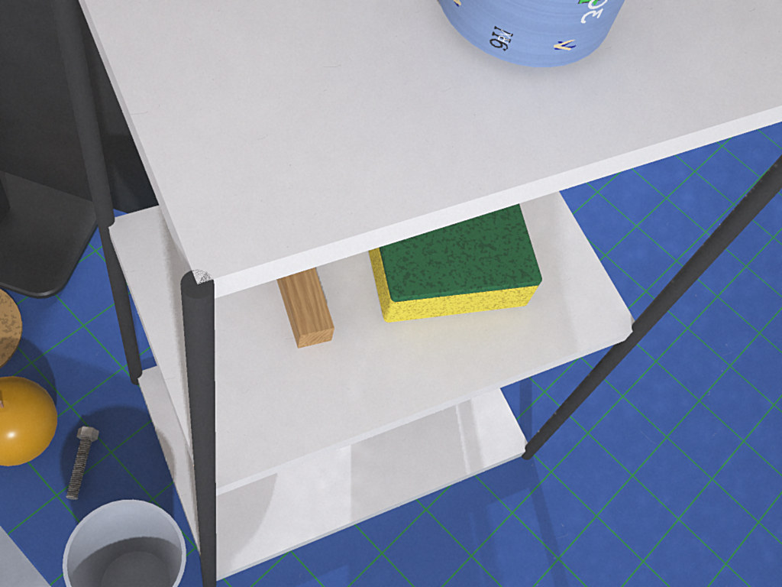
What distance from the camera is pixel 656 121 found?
15.97 inches

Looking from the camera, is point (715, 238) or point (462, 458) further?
point (462, 458)

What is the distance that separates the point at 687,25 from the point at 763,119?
55mm

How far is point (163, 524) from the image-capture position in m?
0.746

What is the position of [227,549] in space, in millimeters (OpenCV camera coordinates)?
(-139, 218, 817)

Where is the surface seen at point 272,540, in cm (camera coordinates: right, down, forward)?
(-10.2, 21.3, 82.6)

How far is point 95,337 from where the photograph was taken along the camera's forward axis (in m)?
0.902

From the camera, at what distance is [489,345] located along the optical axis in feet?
2.118

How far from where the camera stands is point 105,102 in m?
0.746

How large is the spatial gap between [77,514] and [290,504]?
18.2 cm

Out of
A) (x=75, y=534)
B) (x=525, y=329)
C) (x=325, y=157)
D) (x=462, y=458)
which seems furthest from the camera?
(x=462, y=458)

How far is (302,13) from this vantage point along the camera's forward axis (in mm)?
402

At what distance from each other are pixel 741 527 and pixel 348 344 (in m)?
0.500

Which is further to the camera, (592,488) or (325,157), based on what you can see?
(592,488)

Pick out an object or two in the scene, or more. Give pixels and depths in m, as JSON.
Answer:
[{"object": "block", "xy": [306, 308], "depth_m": 0.614}]

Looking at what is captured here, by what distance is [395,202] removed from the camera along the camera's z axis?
1.200 feet

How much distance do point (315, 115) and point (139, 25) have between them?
8.1 centimetres

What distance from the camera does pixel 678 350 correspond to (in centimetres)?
99.6
